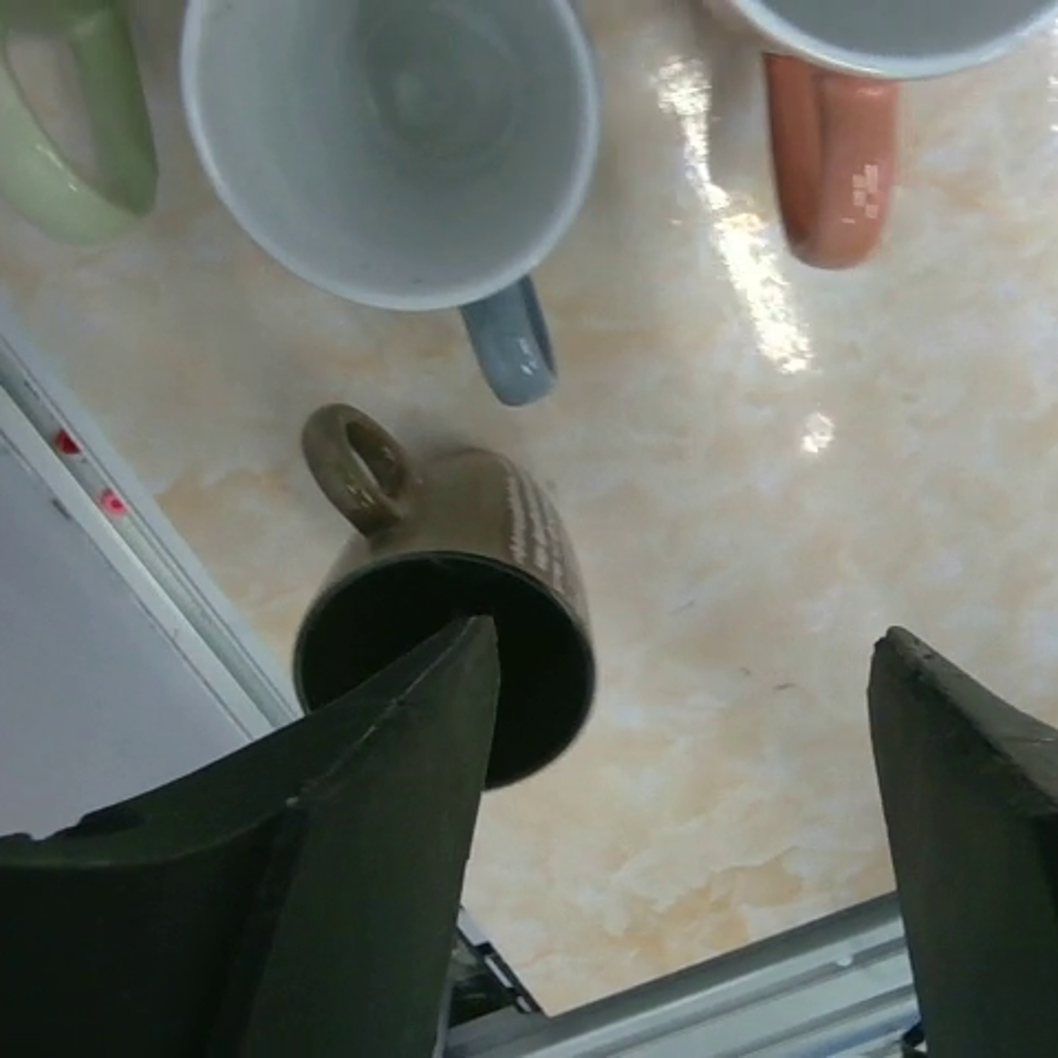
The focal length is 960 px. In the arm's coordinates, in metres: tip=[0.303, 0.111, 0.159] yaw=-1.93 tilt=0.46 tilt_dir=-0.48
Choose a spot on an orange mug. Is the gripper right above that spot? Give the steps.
Orange mug: pixel (843, 45)
Going straight down, the gripper lands at: (645, 402)
Gap right in the picture ≈ 0.028 m
Gap up in the picture ≈ 0.088 m
Picture right, in the arm's axes = (cos(yaw), sin(yaw)) = (cos(-1.93), sin(-1.93)) = (-0.352, -0.936)
Picture up, in the arm's axes = (-sin(yaw), cos(yaw)) = (0.936, -0.352)
Move = gap right · picture right + gap up · picture up = 0.028 · (-0.352, -0.936) + 0.088 · (0.936, -0.352) = (0.073, -0.057) m
Goal = tip + move = (0.303, 0.111) + (0.073, -0.057) = (0.376, 0.054) m
Distance to move = √(0.073² + (-0.057)²) = 0.093 m
Lined up (within 0.02 m)? 0.093 ≥ 0.02, so no
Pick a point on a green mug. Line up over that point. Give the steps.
Green mug: pixel (84, 208)
Going straight down, the gripper lands at: (645, 402)
Gap right in the picture ≈ -0.106 m
Gap up in the picture ≈ 0.062 m
Picture right, in the arm's axes = (cos(yaw), sin(yaw)) = (cos(-1.93), sin(-1.93)) = (-0.352, -0.936)
Picture up, in the arm's axes = (-sin(yaw), cos(yaw)) = (0.936, -0.352)
Move = gap right · picture right + gap up · picture up = -0.106 · (-0.352, -0.936) + 0.062 · (0.936, -0.352) = (0.095, 0.077) m
Goal = tip + move = (0.303, 0.111) + (0.095, 0.077) = (0.398, 0.188) m
Distance to move = √(0.095² + 0.077²) = 0.122 m
Already lined up (within 0.02 m)? 0.122 ≥ 0.02, so no
